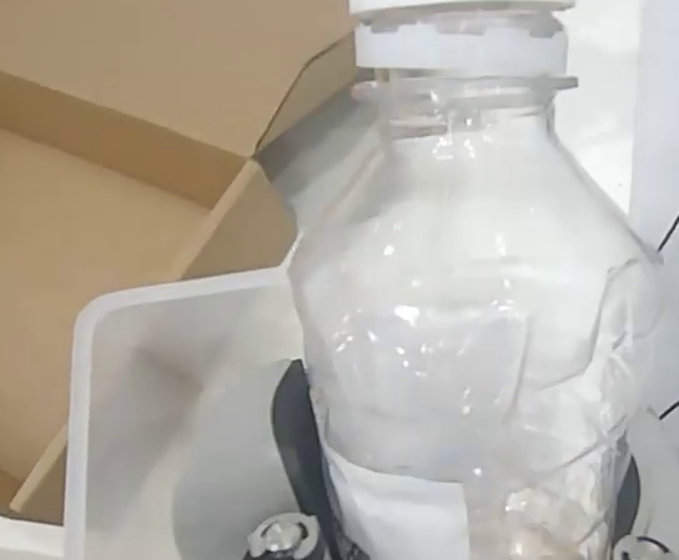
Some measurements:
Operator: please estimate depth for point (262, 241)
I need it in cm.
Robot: 37.7 cm
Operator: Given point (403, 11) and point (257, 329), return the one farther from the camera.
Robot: Point (257, 329)
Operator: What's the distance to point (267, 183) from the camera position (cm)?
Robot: 36.3 cm
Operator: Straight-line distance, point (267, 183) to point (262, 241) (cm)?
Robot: 3.4 cm
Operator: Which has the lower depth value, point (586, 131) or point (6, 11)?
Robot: Point (586, 131)
